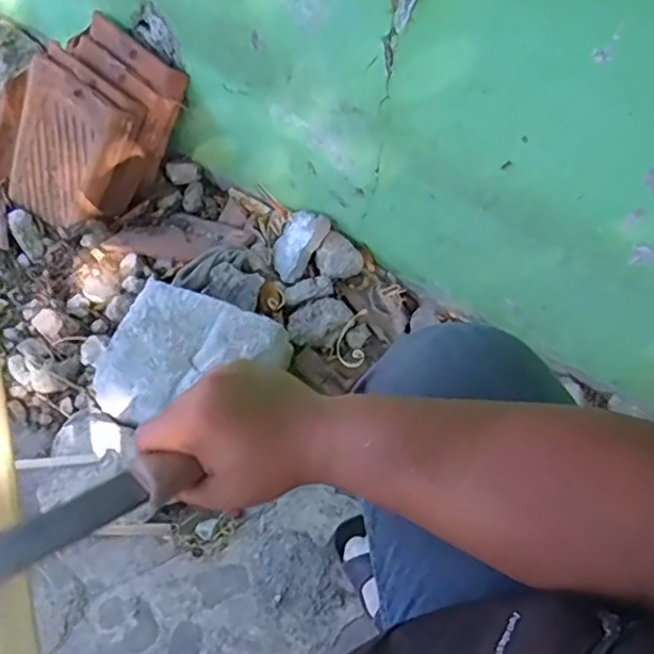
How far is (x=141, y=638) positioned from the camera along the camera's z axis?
0.76 metres

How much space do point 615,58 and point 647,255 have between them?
22.0cm

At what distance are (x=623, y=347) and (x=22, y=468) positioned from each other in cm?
77.6

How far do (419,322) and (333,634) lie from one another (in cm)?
42.5

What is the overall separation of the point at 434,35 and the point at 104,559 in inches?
28.22

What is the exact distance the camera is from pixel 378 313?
0.95 m

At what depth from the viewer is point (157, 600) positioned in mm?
784

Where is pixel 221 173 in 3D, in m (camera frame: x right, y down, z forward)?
(-0.177, -0.257, 1.075)

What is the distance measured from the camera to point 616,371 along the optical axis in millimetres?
844

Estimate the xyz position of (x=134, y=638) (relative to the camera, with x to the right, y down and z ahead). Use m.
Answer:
(-0.226, 0.366, 0.760)

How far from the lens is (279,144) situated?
0.93m

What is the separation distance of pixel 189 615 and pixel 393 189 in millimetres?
585

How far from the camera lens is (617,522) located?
34.2 centimetres

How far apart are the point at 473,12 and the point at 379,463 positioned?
453 mm

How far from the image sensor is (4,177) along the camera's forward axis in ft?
3.40

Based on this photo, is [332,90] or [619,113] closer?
[619,113]

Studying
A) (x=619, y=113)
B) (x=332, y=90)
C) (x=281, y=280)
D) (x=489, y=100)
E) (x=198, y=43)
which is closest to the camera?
(x=619, y=113)

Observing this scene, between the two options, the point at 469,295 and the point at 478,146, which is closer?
the point at 478,146

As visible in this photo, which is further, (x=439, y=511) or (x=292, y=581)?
(x=292, y=581)

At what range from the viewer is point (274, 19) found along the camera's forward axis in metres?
0.77

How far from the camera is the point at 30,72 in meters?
0.94

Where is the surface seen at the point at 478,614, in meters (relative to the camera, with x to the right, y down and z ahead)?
(0.087, 0.165, 0.375)

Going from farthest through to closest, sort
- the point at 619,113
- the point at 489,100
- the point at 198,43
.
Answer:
the point at 198,43, the point at 489,100, the point at 619,113
